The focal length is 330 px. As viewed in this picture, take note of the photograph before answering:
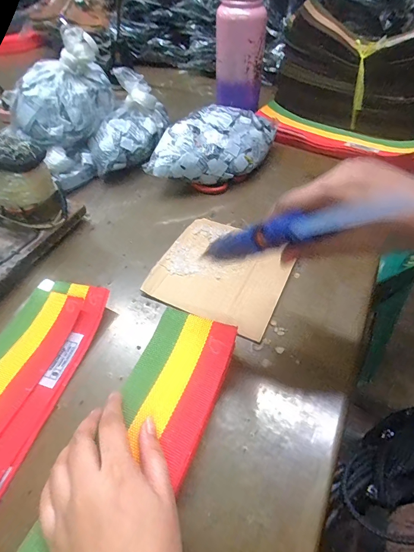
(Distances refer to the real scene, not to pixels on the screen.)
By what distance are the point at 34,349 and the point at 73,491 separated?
166 millimetres

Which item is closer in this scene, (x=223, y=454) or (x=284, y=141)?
(x=223, y=454)

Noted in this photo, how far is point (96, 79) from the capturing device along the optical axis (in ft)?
1.81

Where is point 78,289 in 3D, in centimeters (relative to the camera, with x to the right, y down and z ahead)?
(-15.1, 1.5, 38.9)

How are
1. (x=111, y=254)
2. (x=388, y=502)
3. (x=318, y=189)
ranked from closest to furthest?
1. (x=318, y=189)
2. (x=388, y=502)
3. (x=111, y=254)

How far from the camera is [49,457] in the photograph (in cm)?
29.2

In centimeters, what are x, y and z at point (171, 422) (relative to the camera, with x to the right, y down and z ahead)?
(-3.0, 12.2, 27.9)

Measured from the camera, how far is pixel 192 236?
0.46m

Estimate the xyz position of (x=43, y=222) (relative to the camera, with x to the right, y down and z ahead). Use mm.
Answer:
(-224, -74, 450)

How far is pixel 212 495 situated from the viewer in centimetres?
27.1

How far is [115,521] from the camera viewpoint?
202mm

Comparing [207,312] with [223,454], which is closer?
[223,454]

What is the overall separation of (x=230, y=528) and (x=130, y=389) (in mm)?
132

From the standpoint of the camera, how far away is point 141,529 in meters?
0.20

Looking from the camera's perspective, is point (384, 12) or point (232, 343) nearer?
point (232, 343)

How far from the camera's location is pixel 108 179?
0.57m

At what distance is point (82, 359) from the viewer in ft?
1.16

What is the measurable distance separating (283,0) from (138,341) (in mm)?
774

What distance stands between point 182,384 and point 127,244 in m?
0.24

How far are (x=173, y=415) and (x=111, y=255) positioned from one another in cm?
24.5

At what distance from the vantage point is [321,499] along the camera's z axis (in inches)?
10.56

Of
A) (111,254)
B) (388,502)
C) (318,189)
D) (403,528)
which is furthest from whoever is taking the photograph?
(111,254)

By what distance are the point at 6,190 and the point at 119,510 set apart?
1.225ft
